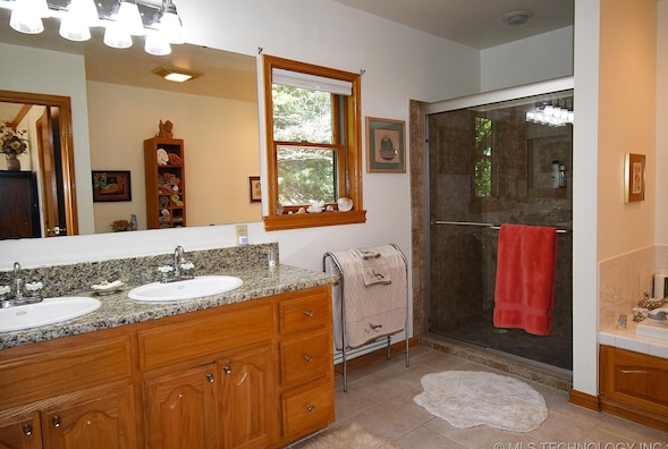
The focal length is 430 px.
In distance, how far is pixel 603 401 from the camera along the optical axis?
2425 millimetres

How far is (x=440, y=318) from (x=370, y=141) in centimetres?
158

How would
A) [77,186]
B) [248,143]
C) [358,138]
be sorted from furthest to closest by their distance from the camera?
[358,138] → [248,143] → [77,186]

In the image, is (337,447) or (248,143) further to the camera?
(248,143)

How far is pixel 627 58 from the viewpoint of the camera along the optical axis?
8.72ft

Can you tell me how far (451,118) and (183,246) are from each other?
2246 mm

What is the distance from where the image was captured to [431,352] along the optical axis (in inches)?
134

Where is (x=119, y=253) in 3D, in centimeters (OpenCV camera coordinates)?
(-104, 14, 212)

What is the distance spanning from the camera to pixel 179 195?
2.30 metres

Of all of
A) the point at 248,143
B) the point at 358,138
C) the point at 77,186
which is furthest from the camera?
the point at 358,138

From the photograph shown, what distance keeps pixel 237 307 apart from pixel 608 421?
2071 millimetres

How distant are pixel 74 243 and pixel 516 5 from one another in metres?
3.17

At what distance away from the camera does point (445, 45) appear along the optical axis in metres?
3.73

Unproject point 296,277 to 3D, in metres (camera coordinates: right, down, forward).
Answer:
(-0.19, 0.27, 2.20)

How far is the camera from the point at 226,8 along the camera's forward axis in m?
2.40

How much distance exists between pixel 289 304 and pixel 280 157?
109 cm

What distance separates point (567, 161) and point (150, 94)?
251 cm

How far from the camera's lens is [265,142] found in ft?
8.52

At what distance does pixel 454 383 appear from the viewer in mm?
2821

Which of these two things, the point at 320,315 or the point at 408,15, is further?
the point at 408,15

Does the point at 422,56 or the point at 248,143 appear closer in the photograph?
the point at 248,143

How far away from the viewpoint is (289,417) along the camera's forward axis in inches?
82.7

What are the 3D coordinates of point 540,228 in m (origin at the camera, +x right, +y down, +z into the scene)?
(1.34, 0.03, 2.81)
